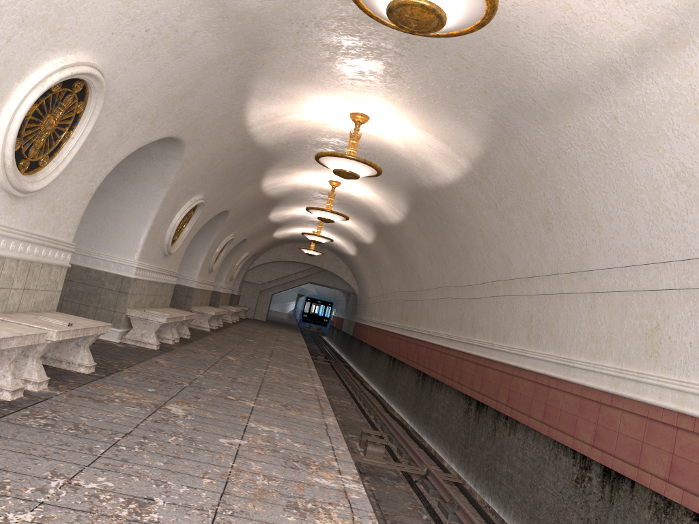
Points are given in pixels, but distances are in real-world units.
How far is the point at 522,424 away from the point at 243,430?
14.3 feet

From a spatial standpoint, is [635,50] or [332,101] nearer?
[635,50]

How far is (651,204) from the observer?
5.23m

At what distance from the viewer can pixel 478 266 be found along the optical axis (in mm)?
10192

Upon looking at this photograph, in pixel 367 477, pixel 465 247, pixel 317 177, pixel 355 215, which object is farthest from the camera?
pixel 355 215

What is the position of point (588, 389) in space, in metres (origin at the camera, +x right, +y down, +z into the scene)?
(2.50, 1.33, 6.34)

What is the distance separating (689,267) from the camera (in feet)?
16.1

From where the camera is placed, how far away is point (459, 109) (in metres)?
7.24

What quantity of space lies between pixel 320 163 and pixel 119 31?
443 centimetres

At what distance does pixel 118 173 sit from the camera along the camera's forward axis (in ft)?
28.7

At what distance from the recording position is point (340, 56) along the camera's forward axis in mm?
6834

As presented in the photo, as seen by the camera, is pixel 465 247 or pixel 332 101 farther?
pixel 465 247

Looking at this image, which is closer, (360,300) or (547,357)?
(547,357)

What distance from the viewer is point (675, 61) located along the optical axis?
4.23 metres

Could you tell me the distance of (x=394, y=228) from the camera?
14.9 metres

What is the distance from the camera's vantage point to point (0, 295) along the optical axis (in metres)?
5.02

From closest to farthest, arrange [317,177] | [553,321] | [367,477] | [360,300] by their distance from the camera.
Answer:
[553,321]
[367,477]
[317,177]
[360,300]

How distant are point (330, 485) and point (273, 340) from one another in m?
13.4

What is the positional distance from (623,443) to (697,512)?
3.60ft

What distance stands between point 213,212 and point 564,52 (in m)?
8.87

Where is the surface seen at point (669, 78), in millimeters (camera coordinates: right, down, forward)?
(2310, -1329, 4373)

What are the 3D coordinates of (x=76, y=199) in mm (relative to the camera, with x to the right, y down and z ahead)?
(-2727, -625, 6053)

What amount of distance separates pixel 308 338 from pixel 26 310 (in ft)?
136
